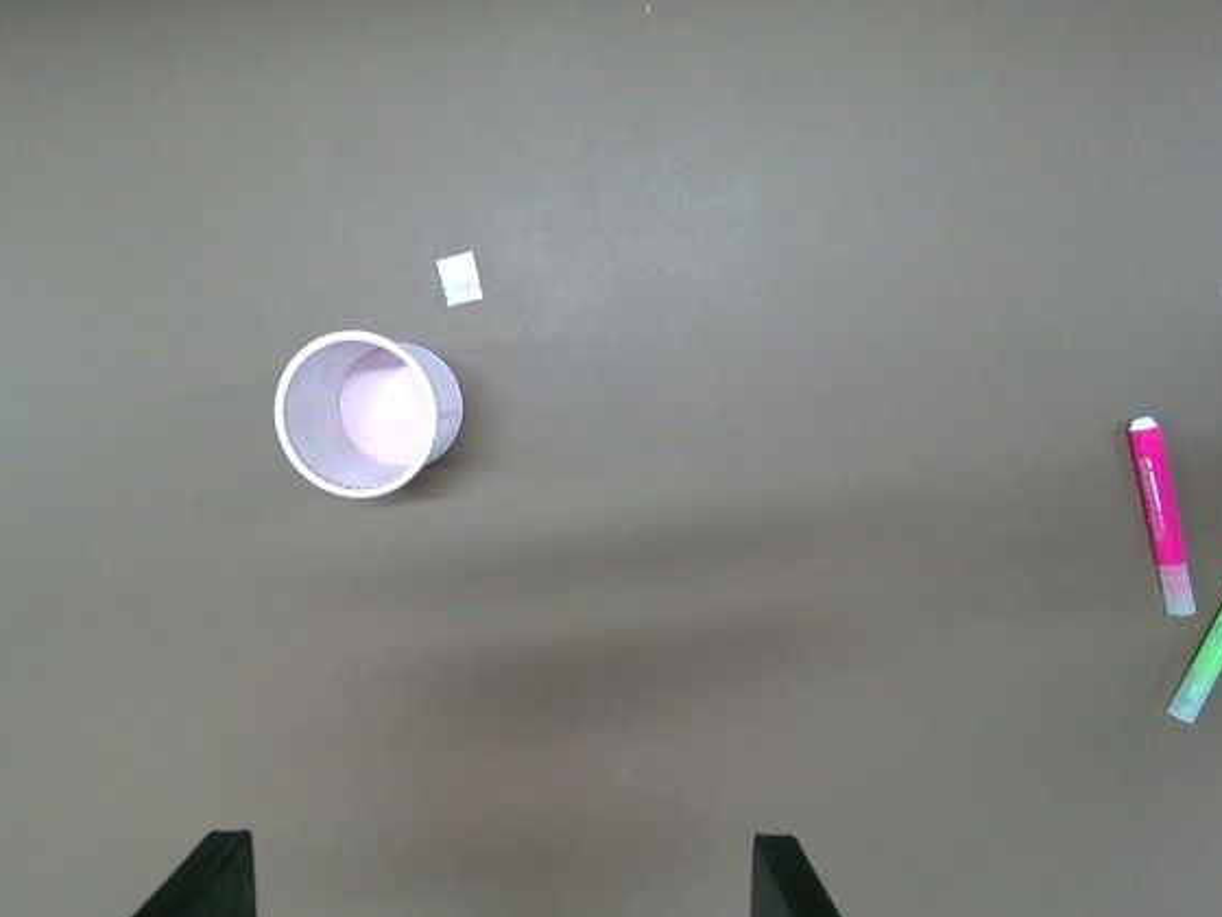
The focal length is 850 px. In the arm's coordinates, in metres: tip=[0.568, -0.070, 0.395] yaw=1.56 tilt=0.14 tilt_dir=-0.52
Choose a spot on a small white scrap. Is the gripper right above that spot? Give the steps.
Small white scrap: pixel (461, 289)
Going straight down, the gripper lands at: (585, 497)
Error right in the picture ≈ -0.077 m
Error up in the picture ≈ 0.135 m
Picture right, in the arm's axes = (cos(yaw), sin(yaw)) = (cos(1.56), sin(1.56)) = (0.011, 1.000)
Picture up, in the arm's axes = (-sin(yaw), cos(yaw)) = (-1.000, 0.011)
Move = error right × picture right + error up × picture up = -0.077 × (0.011, 1.000) + 0.135 × (-1.000, 0.011) = (-0.136, -0.076) m
Target = tip + move = (0.568, -0.070) + (-0.136, -0.076) = (0.432, -0.146) m
Length of the move = √((-0.136)² + (-0.076)²) = 0.156 m
Lined up (within 0.02 m)? 0.156 ≥ 0.02, so no
